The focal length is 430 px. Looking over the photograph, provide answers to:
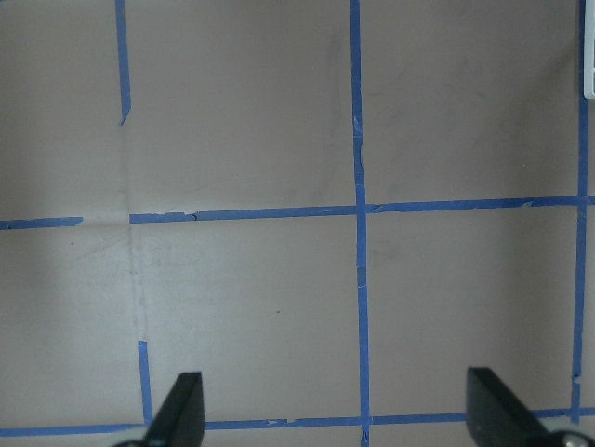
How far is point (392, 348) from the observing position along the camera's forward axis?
0.481 m

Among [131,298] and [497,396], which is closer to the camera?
[497,396]

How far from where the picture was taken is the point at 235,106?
454 millimetres

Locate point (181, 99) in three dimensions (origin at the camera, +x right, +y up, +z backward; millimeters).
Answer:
(-123, 130, -454)

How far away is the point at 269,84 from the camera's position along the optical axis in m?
0.451

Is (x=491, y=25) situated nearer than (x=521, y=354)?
Yes

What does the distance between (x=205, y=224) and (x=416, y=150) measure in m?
0.239

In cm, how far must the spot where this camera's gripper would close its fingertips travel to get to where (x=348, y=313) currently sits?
32.2

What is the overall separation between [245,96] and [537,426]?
1.335ft

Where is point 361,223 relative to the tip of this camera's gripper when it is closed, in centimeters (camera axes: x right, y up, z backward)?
(5.5, 5.7, -30.6)

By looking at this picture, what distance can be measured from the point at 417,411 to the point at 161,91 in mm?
448

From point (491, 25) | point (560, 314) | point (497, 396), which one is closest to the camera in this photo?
point (497, 396)

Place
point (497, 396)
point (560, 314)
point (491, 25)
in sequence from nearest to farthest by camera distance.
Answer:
point (497, 396) → point (491, 25) → point (560, 314)

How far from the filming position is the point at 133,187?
18.26 inches

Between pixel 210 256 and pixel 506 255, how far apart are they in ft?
1.053

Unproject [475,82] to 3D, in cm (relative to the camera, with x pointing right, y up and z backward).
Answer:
(18.3, 14.7, -45.0)

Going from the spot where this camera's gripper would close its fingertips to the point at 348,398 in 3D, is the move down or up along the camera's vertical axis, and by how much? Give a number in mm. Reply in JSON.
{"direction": "down", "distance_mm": 139}

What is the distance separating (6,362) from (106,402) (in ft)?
0.399

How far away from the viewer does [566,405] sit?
0.486 meters

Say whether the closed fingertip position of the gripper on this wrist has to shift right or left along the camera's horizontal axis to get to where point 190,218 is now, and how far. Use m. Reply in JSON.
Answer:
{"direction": "left", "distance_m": 0.130}

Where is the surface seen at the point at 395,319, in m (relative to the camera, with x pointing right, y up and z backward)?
(0.106, -0.106, -0.477)

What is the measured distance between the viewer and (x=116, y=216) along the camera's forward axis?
46.7 cm

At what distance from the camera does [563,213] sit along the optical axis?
0.464 m

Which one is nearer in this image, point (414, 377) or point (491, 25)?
point (491, 25)

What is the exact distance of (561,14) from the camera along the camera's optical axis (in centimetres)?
44.2

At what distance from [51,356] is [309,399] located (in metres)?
0.294

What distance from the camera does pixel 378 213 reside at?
0.465 metres
